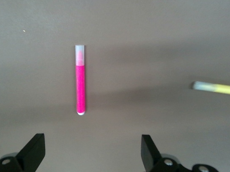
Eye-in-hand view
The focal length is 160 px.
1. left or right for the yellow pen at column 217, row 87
Right
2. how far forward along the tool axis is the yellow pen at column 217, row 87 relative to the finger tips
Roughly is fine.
0.14 m
